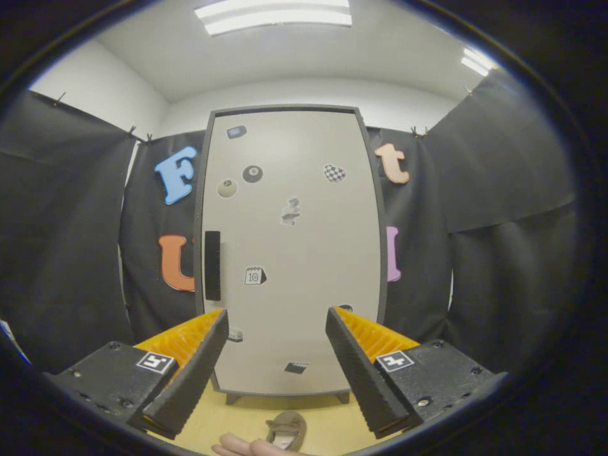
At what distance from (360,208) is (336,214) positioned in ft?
0.171

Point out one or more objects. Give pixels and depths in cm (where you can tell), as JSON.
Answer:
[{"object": "yellow floor", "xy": [240, 411]}, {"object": "brownish shoe", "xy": [286, 429]}, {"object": "dark vertical handle", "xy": [212, 265], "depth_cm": 35.5}, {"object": "shoe cabinet", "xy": [291, 253], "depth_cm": 38.7}]

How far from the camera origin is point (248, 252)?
0.383 metres

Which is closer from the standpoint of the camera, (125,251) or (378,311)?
(378,311)

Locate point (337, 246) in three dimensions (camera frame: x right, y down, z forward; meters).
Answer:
(0.065, 0.040, 0.393)

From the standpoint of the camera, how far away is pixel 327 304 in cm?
37.3

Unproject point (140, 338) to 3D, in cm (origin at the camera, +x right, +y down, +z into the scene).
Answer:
(-100.7, 83.7, 78.8)

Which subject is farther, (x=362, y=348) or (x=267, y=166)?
(x=267, y=166)

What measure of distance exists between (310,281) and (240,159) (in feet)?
1.085

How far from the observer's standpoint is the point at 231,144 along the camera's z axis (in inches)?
16.50

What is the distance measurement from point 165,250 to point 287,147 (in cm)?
93.3

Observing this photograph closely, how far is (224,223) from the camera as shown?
1.278 feet

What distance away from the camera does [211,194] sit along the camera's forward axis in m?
0.398

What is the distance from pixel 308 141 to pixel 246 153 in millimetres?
144

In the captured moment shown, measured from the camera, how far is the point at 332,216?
15.79 inches

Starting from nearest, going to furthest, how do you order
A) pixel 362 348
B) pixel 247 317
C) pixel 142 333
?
pixel 362 348
pixel 247 317
pixel 142 333

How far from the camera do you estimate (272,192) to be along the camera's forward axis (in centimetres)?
40.5

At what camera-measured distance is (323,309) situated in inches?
14.63
